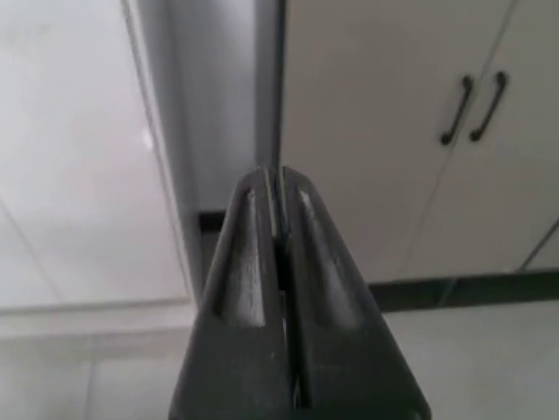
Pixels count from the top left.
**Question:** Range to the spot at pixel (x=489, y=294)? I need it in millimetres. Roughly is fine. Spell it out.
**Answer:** one thousand two hundred sixty-five millimetres

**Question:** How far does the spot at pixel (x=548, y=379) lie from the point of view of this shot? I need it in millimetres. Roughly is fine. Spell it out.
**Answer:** one thousand one hundred forty-two millimetres

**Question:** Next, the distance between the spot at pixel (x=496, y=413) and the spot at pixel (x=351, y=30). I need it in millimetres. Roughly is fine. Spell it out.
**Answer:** nine hundred twenty-seven millimetres

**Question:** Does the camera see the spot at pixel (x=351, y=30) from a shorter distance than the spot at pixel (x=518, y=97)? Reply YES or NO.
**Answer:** YES

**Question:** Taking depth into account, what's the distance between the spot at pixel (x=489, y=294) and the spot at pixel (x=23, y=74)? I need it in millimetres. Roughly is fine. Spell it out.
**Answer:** one thousand one hundred eighty-six millimetres

